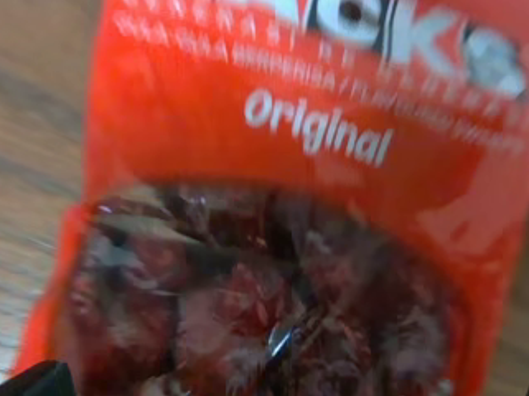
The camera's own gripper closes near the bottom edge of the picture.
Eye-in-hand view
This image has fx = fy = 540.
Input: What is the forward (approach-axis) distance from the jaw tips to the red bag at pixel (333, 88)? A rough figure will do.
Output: 0.04 metres
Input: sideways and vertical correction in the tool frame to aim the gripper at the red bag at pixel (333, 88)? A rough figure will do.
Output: right: 0.01 metres, then up: 0.04 metres
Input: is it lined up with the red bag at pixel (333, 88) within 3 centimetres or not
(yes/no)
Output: no
